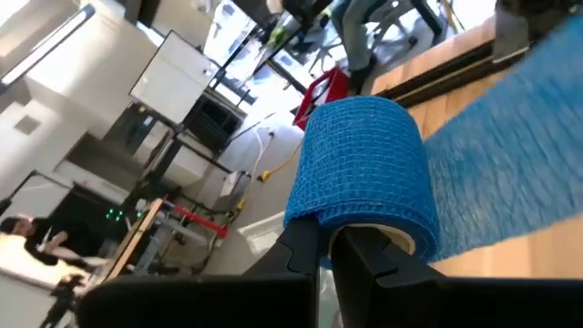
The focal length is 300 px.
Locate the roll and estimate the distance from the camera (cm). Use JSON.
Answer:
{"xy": [363, 164], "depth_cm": 9.2}

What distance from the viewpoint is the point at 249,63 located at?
392.3 cm

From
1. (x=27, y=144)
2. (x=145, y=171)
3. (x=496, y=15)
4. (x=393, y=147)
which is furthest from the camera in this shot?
(x=27, y=144)

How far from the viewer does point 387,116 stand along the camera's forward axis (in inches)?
4.24

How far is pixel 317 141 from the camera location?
106mm

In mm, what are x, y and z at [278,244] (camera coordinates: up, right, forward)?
(-19, -4, 72)

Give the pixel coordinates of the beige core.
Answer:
(397, 239)

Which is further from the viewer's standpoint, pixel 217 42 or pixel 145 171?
pixel 217 42

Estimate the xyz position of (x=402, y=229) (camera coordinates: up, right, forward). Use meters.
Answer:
(-0.018, 0.032, 0.087)

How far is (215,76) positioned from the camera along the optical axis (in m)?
4.095

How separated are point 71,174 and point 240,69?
8.062ft

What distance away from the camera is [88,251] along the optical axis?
3.184 meters

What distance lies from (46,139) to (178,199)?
165.8 centimetres

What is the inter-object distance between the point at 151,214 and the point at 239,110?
237.1 cm

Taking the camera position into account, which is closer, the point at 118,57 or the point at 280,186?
the point at 280,186

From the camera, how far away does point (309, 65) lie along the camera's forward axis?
340.8 cm

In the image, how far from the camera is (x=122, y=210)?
3186 mm

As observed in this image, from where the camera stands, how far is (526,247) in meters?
0.341

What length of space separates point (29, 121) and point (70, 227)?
1373 millimetres
